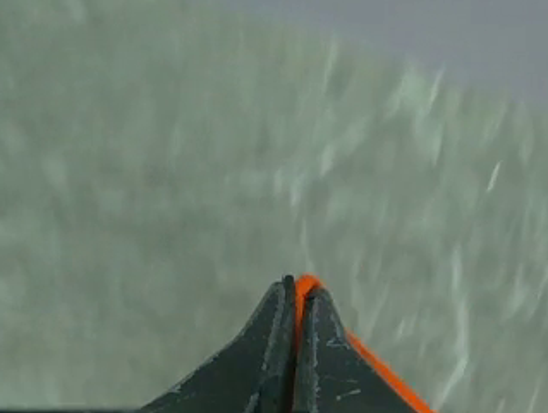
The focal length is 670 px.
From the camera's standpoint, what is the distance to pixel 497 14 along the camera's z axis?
1.775ft

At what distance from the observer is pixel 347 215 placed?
556 mm

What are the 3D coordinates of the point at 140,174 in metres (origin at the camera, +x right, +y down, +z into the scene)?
(-0.099, -0.023, 0.514)

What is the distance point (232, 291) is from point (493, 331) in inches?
8.92

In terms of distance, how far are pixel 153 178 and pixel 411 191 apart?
0.735ft

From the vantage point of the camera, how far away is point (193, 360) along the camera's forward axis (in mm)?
464

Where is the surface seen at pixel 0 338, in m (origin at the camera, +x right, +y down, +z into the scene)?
(-0.171, 0.083, 0.433)

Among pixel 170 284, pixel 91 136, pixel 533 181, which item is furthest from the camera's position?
pixel 533 181

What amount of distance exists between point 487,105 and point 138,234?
14.12 inches

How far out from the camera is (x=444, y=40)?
1.881 feet

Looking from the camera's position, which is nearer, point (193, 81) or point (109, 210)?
point (109, 210)

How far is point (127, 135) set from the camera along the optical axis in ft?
1.723

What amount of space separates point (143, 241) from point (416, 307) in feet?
0.728

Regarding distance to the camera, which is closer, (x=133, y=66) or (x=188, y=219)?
(x=188, y=219)

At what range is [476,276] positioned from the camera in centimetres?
57.2

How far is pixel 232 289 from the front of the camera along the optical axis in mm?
496

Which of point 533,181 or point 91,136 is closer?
point 91,136

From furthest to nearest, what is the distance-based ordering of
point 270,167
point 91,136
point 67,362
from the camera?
point 270,167 > point 91,136 > point 67,362

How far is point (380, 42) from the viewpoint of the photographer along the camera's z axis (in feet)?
1.921

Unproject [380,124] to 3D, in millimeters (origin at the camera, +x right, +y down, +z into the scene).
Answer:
(98, -74, 611)

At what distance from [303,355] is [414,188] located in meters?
0.506

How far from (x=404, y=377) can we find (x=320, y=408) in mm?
450

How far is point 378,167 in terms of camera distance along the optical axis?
58.9 centimetres
